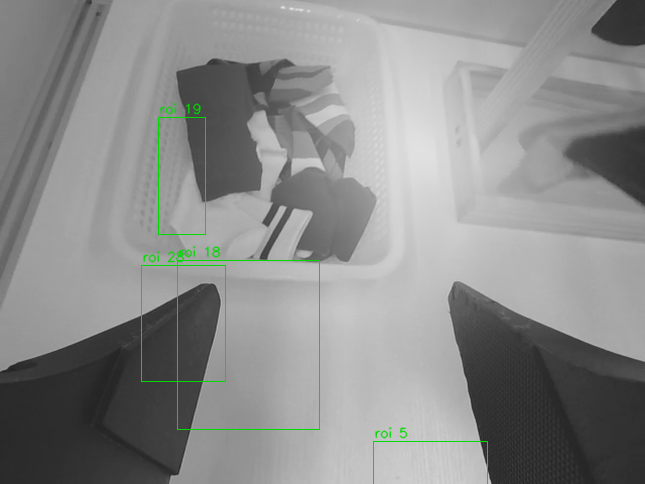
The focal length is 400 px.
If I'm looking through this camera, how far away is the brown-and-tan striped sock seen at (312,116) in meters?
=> Close to 0.487 m.
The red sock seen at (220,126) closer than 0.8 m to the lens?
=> Yes.
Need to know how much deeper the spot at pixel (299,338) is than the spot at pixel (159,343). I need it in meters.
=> 0.322 m more distance.
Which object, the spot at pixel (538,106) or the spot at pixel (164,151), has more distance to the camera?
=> The spot at pixel (538,106) is deeper.
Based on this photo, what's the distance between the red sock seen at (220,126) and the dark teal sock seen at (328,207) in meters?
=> My estimate is 0.156 m.
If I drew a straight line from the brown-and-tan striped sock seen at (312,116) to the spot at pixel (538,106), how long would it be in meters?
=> My estimate is 0.376 m.
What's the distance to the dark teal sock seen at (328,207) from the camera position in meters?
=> About 0.429 m.
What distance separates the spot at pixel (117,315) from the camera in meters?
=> 0.404 m or so.
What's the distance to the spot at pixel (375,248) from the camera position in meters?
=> I'd say 0.397 m.
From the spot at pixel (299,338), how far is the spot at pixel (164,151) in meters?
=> roughly 0.246 m
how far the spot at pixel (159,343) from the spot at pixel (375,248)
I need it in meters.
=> I get 0.310 m.
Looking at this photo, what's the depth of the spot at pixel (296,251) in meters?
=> 0.442 m.
